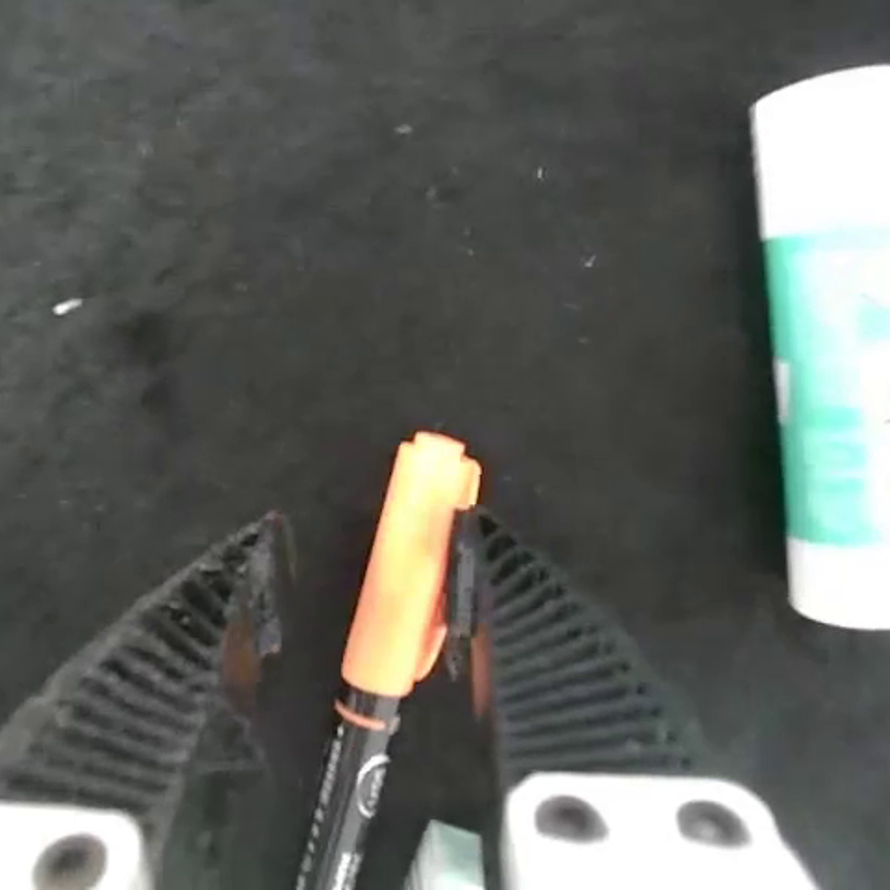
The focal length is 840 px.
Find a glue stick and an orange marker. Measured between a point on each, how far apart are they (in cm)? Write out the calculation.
Glue stick: at (844, 343), depth ≈ 12.6 cm
Orange marker: at (399, 575), depth ≈ 13.4 cm
Offset across the image ≈ 7.5 cm
Depth offset = 13.4 - 12.6 = 0.8 cm
Distance = sqrt(offset across the image^2 + depth offset^2) = sqrt(7.5^2 + 0.8^2) = 7.5 cm
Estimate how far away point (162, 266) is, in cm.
13.8
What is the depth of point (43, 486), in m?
0.141
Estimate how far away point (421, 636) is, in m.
0.137
